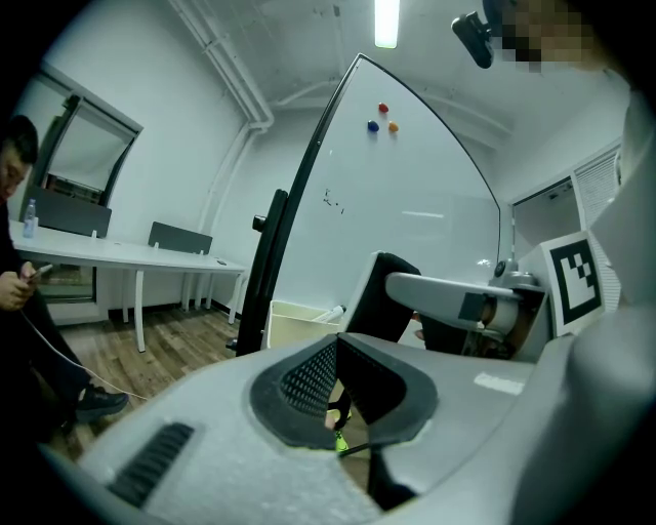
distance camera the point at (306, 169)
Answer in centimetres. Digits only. 23.5
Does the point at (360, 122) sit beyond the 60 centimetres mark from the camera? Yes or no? No
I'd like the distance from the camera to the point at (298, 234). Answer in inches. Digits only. 9.5
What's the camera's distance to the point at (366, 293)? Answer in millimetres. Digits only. 131
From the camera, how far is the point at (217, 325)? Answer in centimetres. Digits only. 154.7
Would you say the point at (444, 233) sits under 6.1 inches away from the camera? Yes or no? No
